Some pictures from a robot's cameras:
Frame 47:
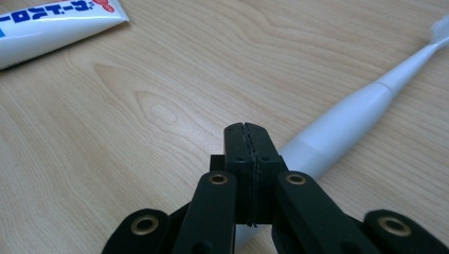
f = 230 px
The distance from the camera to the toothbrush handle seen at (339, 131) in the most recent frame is 13.4 cm.
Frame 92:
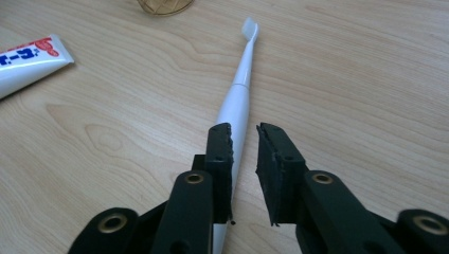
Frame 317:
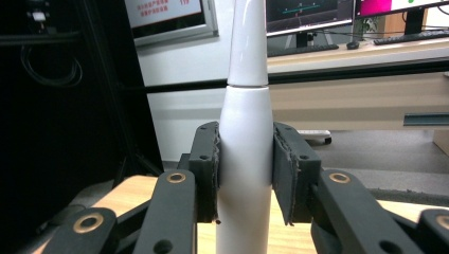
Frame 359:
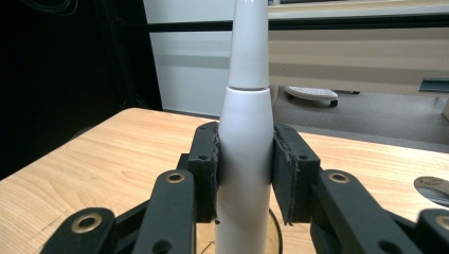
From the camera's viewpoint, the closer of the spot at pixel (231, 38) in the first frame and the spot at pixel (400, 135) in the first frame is the spot at pixel (400, 135) in the first frame.
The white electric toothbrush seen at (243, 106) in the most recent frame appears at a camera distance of 8.6 cm.
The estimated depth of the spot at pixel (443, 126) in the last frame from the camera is 133.3 cm.
